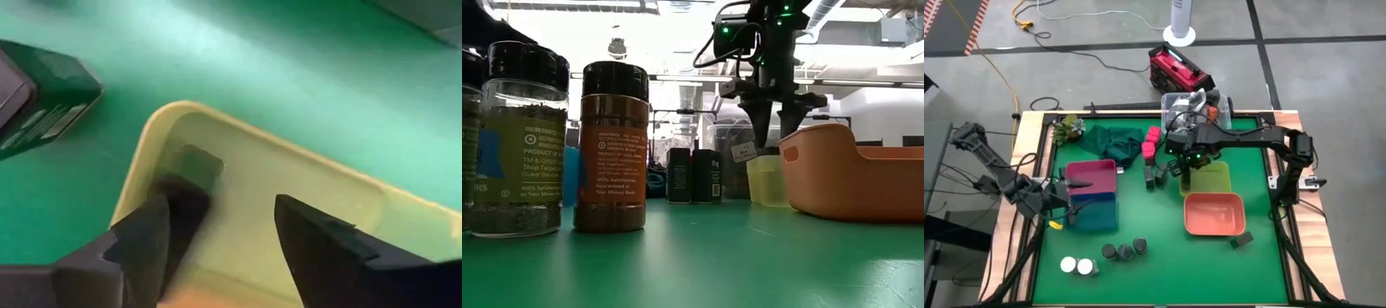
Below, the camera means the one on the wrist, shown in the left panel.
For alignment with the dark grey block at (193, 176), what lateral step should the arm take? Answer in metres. left: 0.014 metres
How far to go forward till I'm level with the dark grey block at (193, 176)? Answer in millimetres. 88 millimetres
